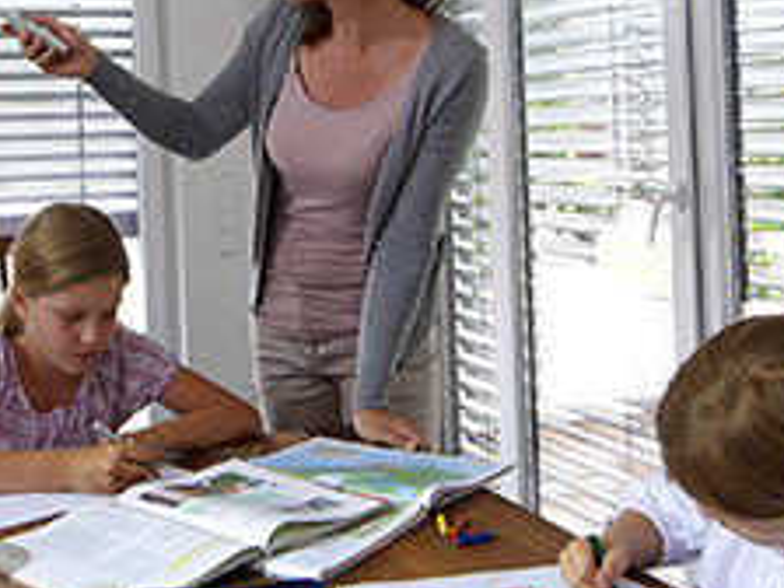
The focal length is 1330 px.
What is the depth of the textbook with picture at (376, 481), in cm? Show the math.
Edge pixels: (256, 461), (507, 472)
Real size ≈ 27.8 cm
Size in pixels = √((507 - 256)² + (472 - 461)²) = 251 px
Distance from the camera = focal length · real size / size in pixels = 1330 · 27.8 / 251 = 147.3 cm
